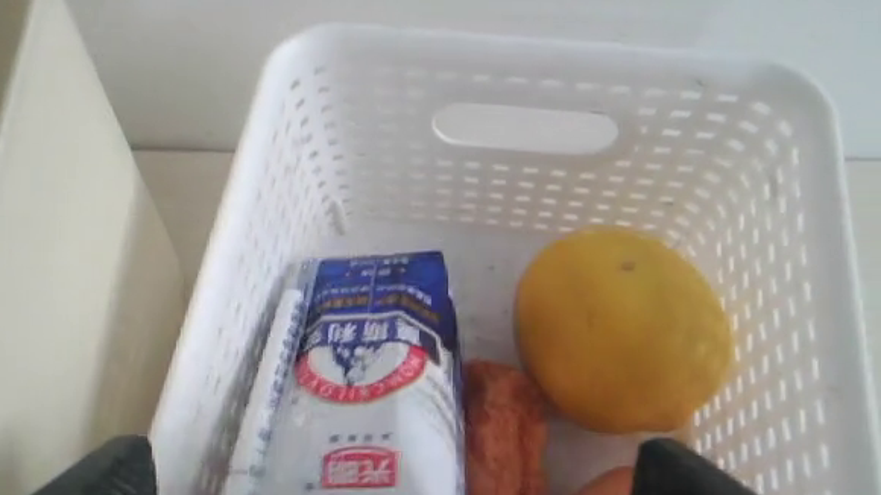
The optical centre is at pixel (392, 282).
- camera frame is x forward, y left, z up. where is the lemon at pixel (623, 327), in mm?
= 200, -62, -12
